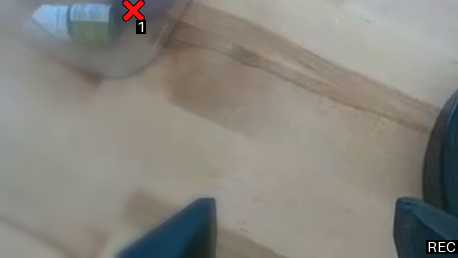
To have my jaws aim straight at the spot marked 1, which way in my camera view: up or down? Up.
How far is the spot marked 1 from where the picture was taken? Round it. 9 in.
